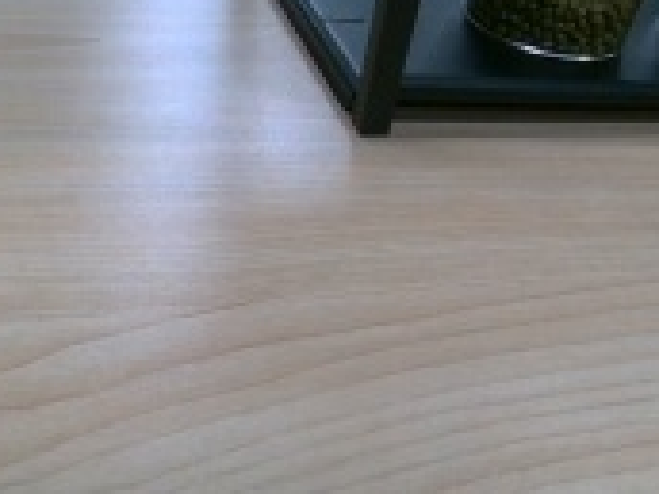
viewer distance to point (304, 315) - 191 mm
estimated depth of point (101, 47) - 288 mm
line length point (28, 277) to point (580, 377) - 127 mm
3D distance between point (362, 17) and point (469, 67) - 49 mm
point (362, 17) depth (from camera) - 319 mm
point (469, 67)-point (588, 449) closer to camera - Point (588, 449)
